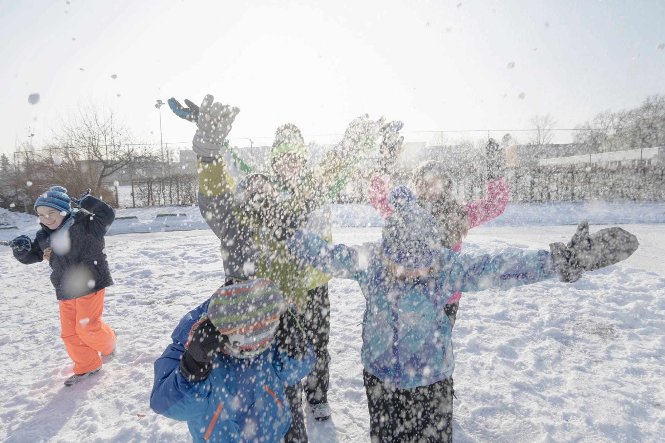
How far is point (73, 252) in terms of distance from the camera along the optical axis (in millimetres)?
2914

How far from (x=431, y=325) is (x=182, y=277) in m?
5.14

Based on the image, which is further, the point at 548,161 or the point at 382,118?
the point at 548,161

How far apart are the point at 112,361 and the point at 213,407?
2.47 m

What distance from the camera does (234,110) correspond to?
191 cm

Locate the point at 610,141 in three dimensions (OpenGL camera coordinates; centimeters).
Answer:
(1954, 564, -2348)

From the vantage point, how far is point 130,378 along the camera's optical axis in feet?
9.74

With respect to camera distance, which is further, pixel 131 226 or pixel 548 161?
pixel 548 161

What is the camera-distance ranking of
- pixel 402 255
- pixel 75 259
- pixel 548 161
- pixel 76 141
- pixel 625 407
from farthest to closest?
pixel 548 161
pixel 76 141
pixel 75 259
pixel 625 407
pixel 402 255

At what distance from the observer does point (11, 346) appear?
3.57 m

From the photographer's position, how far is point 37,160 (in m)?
17.5

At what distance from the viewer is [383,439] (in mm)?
1778

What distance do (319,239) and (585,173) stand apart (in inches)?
708

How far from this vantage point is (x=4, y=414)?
8.23ft

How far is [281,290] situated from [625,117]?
95.0 ft

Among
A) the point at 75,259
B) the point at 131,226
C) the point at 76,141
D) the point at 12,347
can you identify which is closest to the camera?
the point at 75,259

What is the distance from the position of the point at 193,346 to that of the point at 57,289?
2.49 m

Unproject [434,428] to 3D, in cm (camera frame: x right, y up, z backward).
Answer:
(51, -104, -169)

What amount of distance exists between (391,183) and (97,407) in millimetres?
2916

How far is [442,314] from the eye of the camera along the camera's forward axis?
1744mm

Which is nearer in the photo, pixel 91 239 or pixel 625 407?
pixel 625 407

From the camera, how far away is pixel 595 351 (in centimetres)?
322

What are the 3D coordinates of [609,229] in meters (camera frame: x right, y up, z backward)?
(1.03, -0.03, -1.25)
